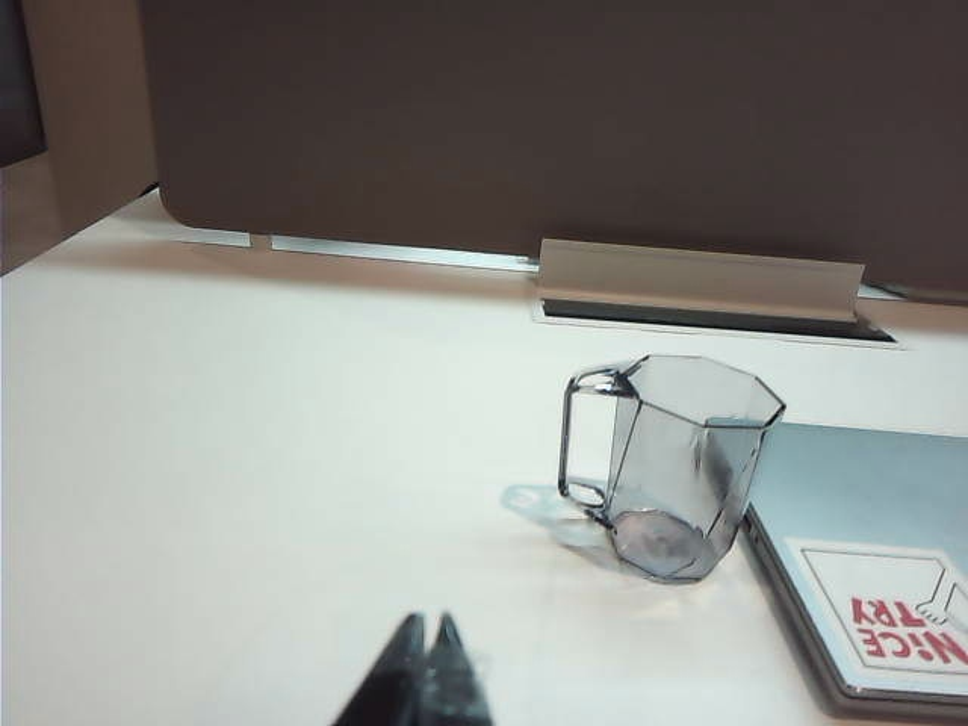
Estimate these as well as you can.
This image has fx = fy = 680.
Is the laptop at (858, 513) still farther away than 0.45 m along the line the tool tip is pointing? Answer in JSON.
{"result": false}

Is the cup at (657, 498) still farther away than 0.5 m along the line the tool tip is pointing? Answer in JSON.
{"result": false}

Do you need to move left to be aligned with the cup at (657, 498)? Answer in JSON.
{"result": false}

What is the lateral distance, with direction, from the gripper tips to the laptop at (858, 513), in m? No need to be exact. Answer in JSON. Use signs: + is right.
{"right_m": 0.22}

